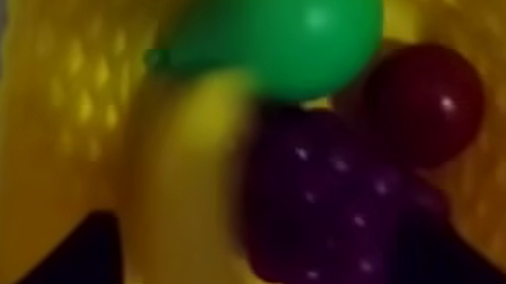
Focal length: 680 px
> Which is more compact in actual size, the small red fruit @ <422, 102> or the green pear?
the small red fruit
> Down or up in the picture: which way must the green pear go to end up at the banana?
down
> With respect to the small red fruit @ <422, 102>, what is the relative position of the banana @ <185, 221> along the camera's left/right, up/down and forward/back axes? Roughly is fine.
9 cm left, 4 cm down, 2 cm back
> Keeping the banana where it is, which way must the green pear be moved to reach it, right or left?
left
